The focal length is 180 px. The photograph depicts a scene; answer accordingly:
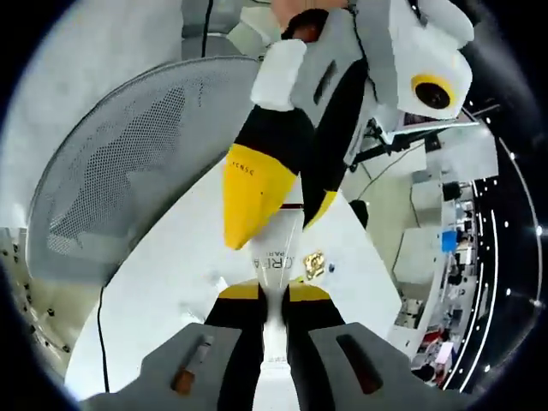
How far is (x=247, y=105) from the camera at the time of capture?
307 millimetres

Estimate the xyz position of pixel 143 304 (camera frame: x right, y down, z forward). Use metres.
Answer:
(-0.230, 0.178, 0.214)

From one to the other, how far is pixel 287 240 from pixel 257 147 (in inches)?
2.24

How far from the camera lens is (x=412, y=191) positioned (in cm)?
290.0

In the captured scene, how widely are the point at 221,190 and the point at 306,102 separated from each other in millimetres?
287

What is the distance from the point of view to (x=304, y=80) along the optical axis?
5.5 centimetres

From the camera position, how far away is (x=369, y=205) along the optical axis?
6.260 feet

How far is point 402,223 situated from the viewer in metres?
2.48

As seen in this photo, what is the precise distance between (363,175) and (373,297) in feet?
5.40

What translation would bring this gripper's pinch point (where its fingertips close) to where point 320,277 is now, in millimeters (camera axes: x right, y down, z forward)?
(104, 138, 296)

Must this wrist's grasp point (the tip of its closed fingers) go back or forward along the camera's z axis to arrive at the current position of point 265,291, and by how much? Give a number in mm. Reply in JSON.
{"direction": "back", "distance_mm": 36}

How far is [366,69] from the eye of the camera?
76 millimetres

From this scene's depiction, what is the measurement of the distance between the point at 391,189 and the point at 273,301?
2879 mm

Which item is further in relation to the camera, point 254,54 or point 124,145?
point 254,54

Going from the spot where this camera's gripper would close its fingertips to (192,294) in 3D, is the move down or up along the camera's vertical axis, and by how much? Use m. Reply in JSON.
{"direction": "down", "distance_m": 0.108}

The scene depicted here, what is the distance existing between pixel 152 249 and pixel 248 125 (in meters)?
0.28

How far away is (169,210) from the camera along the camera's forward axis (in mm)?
271

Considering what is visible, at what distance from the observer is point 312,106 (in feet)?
0.21

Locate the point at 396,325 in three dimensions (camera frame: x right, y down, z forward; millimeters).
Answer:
(1456, 1494, 1426)

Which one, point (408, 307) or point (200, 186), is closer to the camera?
point (200, 186)

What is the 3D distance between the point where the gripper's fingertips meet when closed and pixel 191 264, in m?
0.22

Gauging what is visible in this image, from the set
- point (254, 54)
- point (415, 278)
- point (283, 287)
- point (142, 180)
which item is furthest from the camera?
point (415, 278)

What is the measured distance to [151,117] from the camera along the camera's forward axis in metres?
0.17

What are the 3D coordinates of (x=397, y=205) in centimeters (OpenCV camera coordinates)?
(194.9, 6.1, 241.1)

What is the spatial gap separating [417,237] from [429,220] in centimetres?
107.7

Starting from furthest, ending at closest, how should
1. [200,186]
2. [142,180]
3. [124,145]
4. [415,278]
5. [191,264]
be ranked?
[415,278] → [200,186] → [191,264] → [142,180] → [124,145]

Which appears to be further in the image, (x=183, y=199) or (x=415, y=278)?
(x=415, y=278)
